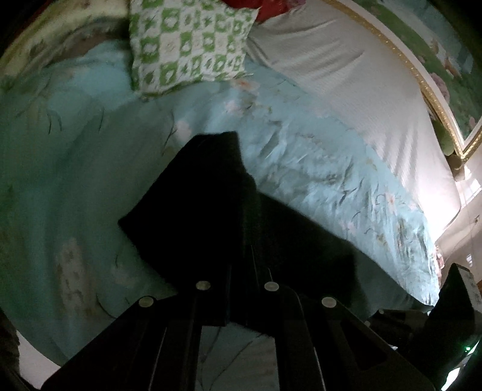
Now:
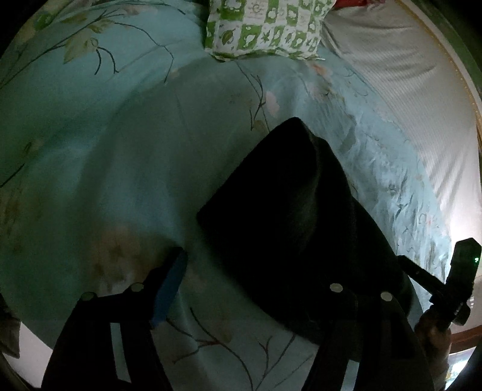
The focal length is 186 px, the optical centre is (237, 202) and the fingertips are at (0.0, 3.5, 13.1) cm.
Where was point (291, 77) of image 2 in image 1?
[207, 101]
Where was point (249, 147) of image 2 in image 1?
[159, 170]
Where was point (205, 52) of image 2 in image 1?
[133, 95]
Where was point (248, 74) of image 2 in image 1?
[163, 110]
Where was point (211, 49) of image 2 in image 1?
[139, 91]
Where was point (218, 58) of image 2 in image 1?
[143, 99]
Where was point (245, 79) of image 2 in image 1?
[159, 115]
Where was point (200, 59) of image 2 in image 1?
[127, 104]
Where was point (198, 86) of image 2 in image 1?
[122, 129]
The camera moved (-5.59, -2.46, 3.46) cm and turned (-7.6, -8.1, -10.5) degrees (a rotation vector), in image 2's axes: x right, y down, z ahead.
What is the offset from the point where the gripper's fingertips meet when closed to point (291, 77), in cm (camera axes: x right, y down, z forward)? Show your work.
Match in image 1: (207, 101)
Lens distortion: too large to triangulate
Estimated depth ≈ 22.0 cm
Right of the camera ≈ 8.0 cm
Down from the camera ≈ -18.5 cm
From the fingertips = (right, down, depth) - fingertips = (8.0, -18.5, 22.0) - (0.0, 3.5, 13.1) = (8.0, -22.0, 8.9) cm
Would the fingertips close on that exact spot? no
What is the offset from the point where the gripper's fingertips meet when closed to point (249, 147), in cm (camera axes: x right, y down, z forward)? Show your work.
Match in image 1: (159, 170)
Lens distortion: too large to triangulate
Estimated depth ≈ 14.8 cm
Right of the camera = (x - centre x) × depth / focal length = (249 - 237) × 14.8 / 186 = 1.0 cm
Down from the camera = (y - centre y) × depth / focal length = (147 - 202) × 14.8 / 186 = -4.4 cm
From the fingertips = (right, down, depth) - fingertips = (1.0, -4.4, 14.8) - (0.0, 3.5, 13.1) = (1.0, -7.9, 1.7) cm
Would the fingertips close on that exact spot? no
